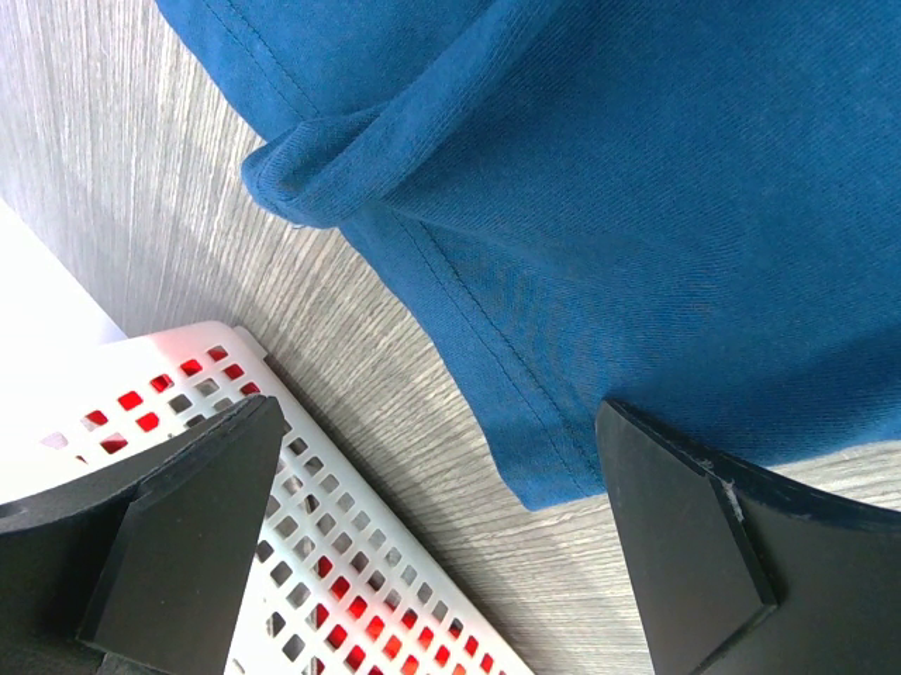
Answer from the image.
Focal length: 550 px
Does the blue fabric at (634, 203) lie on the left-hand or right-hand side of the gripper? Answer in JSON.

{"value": "right"}

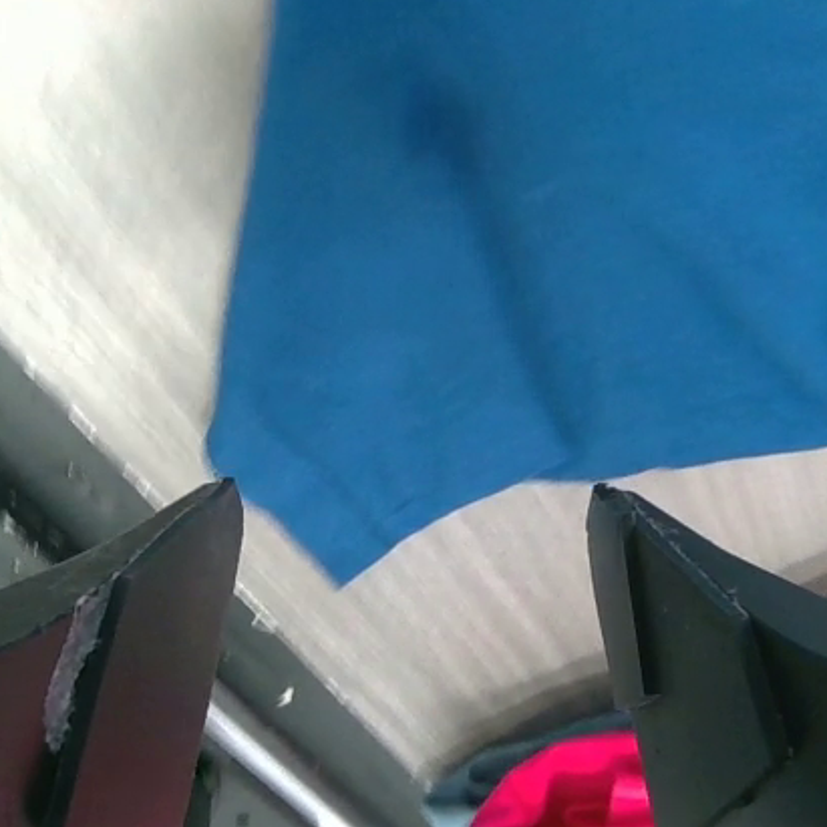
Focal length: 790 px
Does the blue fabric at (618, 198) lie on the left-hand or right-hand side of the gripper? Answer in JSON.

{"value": "right"}

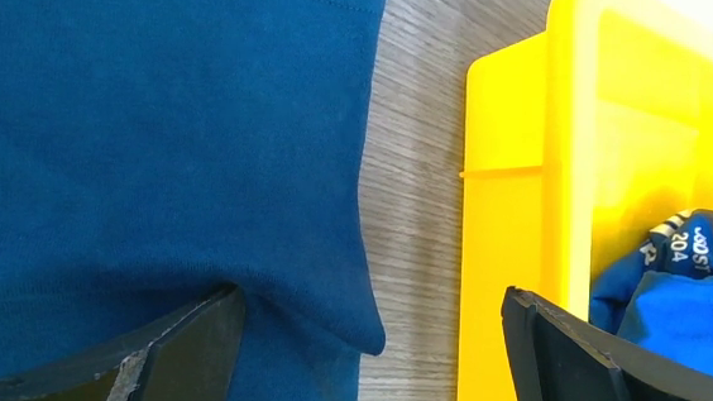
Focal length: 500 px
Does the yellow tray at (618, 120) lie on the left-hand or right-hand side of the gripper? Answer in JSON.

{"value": "right"}

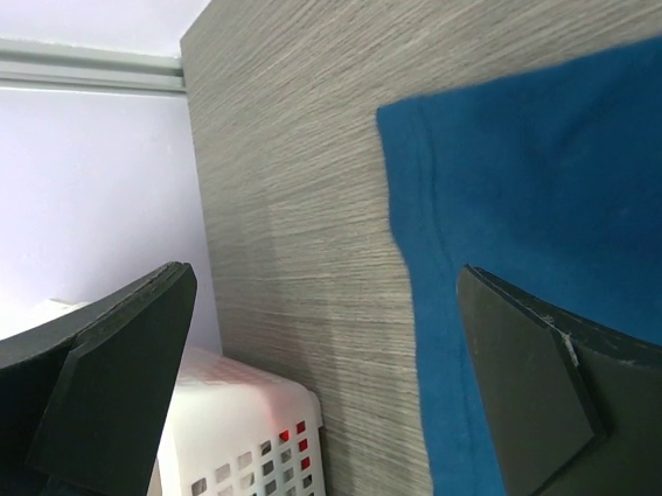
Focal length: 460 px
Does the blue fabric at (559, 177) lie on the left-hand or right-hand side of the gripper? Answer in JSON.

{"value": "right"}

